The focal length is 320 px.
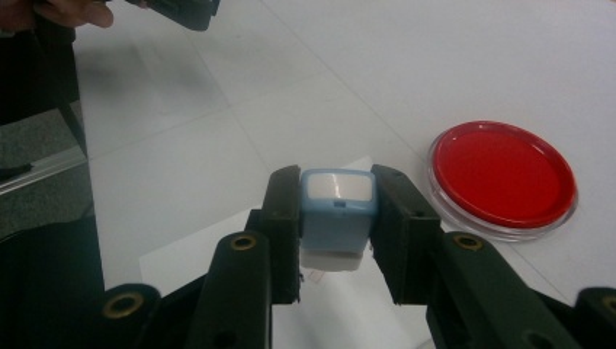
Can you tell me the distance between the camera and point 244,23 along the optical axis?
1.071 feet

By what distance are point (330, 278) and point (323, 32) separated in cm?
24.1

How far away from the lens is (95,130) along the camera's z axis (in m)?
0.240

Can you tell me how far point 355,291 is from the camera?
0.520 feet

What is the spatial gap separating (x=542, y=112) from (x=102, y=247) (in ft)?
0.997

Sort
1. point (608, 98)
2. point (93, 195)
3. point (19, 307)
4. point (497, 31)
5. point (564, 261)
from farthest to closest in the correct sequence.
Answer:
1. point (497, 31)
2. point (19, 307)
3. point (608, 98)
4. point (93, 195)
5. point (564, 261)

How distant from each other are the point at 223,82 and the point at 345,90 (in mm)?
104

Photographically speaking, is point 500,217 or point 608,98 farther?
point 608,98

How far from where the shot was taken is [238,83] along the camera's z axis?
0.266 meters

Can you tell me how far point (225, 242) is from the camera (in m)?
0.070

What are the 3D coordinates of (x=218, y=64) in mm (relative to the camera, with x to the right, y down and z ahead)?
(-80, -99, 285)

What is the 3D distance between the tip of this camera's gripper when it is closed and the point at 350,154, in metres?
0.105

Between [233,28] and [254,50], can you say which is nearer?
[254,50]

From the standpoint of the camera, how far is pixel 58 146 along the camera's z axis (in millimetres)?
1178

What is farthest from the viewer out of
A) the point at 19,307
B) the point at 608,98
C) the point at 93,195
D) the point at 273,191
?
the point at 19,307

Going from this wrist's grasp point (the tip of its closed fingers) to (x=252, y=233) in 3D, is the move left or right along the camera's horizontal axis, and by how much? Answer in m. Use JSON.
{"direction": "left", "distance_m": 0.022}

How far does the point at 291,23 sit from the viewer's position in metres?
0.322

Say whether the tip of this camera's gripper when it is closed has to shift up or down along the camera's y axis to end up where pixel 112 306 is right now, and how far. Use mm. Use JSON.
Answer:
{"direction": "down", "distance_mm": 17}

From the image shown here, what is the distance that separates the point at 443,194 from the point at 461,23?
0.214 m

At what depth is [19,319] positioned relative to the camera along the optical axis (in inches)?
9.84

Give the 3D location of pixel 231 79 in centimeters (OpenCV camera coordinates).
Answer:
(-6.5, -8.1, 27.0)

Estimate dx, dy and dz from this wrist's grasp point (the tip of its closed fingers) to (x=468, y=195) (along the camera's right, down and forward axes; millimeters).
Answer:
(80, 5, 61)

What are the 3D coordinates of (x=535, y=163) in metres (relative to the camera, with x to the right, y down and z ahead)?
(0.134, -0.006, 0.184)

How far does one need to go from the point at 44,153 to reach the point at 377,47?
135.4 cm

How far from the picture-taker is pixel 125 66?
290 mm
